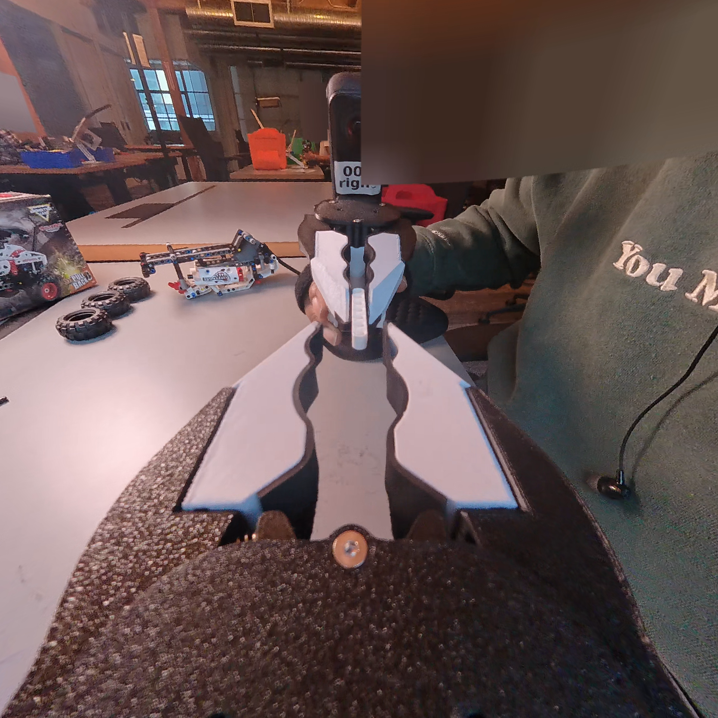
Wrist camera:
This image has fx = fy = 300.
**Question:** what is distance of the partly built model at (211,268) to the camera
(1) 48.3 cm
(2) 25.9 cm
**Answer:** 1

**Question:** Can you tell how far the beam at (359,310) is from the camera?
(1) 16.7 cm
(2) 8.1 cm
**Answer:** 1

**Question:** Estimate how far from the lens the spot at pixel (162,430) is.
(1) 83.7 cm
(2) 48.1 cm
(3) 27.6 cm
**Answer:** 3

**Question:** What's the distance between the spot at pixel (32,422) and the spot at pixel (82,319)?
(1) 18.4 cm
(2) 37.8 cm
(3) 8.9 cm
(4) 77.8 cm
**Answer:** 1

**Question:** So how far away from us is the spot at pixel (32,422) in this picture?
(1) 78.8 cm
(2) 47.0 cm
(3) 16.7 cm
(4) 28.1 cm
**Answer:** 4

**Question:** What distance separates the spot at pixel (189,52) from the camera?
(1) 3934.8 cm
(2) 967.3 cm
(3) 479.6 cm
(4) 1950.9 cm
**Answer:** 3

